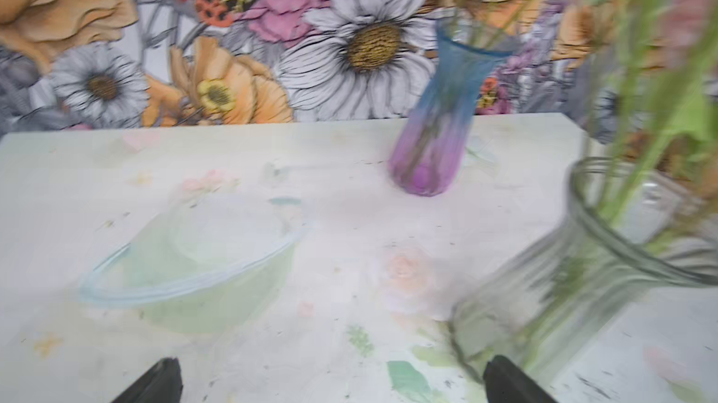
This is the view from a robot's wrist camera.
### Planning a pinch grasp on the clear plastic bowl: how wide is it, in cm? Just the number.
20.7

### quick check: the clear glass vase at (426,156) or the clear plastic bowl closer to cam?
clear plastic bowl

